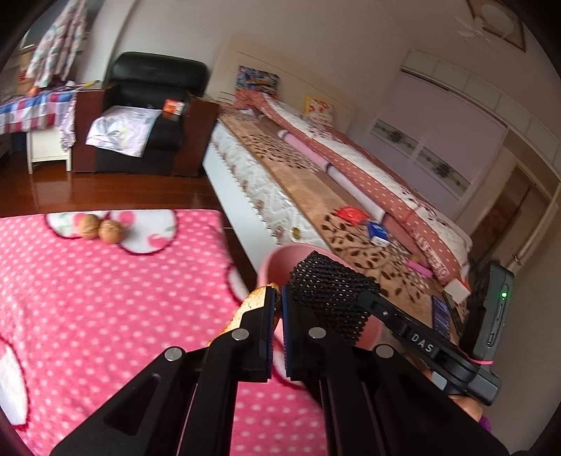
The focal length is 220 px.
Query: Say the depth of the spot at (348, 357). (Unit: mm)
Result: 61mm
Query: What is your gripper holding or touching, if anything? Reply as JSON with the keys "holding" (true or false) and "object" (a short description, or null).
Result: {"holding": true, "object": "black textured cloth"}
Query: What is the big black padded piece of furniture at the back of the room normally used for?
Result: sitting on
Query: Quick one: depth of the spot at (354, 312)? (Unit: mm)
Result: 207mm
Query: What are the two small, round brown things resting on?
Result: the pink polka-dot cloth
Query: How much distance separates the camera from the spot at (394, 184)? (Unit: mm)
Result: 667mm
Query: Given the spot at (261, 72) and the spot located at (254, 302), return the one closer to the camera.
Result: The spot located at (254, 302)
